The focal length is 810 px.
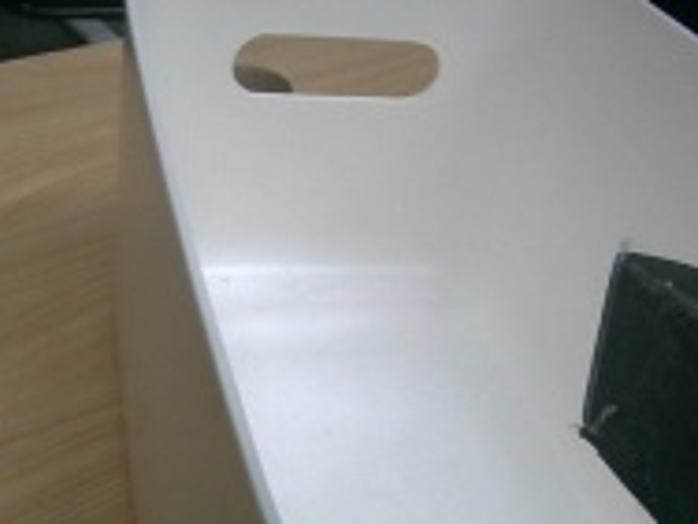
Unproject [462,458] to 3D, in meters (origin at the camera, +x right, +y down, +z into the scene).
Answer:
(0.039, 0.071, 0.300)

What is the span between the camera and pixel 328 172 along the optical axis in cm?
34.8

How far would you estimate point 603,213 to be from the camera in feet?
1.033

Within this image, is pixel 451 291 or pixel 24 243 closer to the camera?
pixel 24 243

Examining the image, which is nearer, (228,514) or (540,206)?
(228,514)

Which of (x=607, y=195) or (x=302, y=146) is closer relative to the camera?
(x=607, y=195)

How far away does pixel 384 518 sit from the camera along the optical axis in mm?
273

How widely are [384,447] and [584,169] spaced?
0.425 ft

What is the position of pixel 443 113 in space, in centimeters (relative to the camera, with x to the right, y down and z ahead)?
(3.8, -6.2, 35.2)

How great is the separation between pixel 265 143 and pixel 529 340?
0.440ft

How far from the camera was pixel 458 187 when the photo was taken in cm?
36.7

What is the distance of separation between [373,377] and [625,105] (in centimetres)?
13.5

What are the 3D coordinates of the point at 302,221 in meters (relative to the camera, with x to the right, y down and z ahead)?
(-0.021, -0.018, 0.355)

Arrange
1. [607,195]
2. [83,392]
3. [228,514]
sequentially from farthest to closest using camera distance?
[607,195] > [83,392] > [228,514]

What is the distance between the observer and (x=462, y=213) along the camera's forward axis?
14.61 inches

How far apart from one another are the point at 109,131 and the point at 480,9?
20.9cm

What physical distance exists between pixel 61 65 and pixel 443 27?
25.8 cm

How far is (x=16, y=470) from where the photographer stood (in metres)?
0.259

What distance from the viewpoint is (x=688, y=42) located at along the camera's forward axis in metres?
0.286

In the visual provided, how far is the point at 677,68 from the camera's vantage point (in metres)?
0.290

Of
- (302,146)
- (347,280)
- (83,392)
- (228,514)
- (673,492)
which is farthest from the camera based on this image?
(347,280)

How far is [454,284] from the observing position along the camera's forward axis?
0.375m

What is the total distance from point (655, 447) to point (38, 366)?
0.251 m
